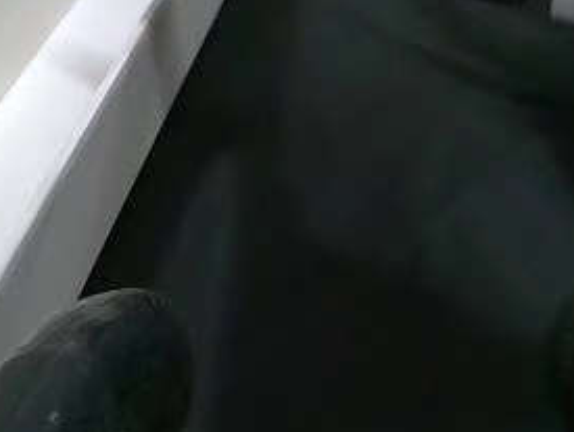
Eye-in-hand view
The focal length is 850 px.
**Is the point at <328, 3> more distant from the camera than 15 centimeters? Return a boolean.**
True

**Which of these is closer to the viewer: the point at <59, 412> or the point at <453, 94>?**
point at <59, 412>

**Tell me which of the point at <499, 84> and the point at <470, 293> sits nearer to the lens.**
point at <470, 293>

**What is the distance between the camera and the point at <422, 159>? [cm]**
20.8

